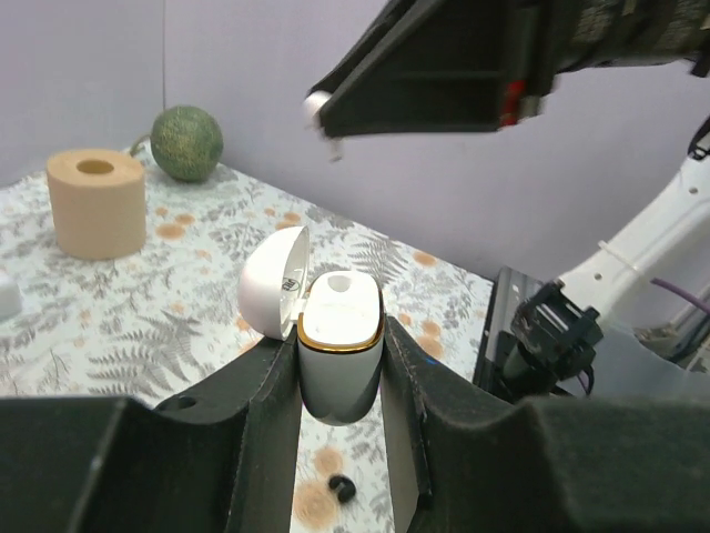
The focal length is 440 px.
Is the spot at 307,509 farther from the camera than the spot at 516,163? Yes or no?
No.
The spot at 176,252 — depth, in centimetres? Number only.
60.2
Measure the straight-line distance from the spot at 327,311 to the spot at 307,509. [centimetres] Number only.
32.1
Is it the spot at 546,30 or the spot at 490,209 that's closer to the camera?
spot at 546,30
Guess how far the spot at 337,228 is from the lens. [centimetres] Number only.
76.7
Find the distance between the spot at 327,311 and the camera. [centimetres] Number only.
11.9
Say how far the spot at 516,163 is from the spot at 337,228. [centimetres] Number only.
31.2
